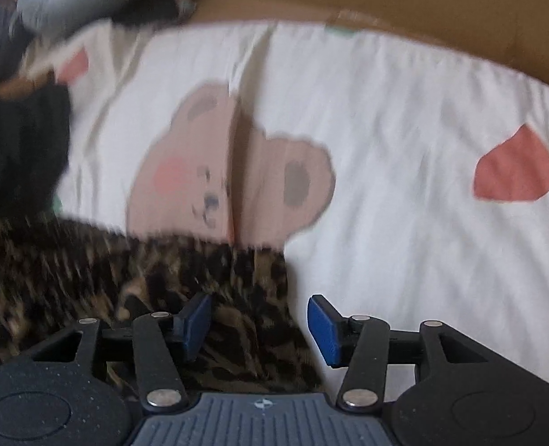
Measured in 3D, the distance from the spot at pixel (x=417, y=207) to the spot at pixel (x=516, y=282) is 0.082 m.
Measured in 3D, the distance from the spot at pixel (x=440, y=59) to the spot at pixel (x=42, y=19) is 0.611 m.
Measured in 3D, the distance from the spot at pixel (x=269, y=32) to the spot at pixel (x=74, y=25) is 0.370 m.
In this image, the depth of the spot at pixel (x=269, y=32) is roughly 0.332 m.
Measured from the camera, the closer of the spot at pixel (x=417, y=207) and the spot at pixel (x=516, y=282) is the spot at pixel (x=516, y=282).
From the viewpoint of this photo, the spot at pixel (x=42, y=19) is 0.392 m away.
The camera is separated from the spot at pixel (x=145, y=169) by 0.303 m.
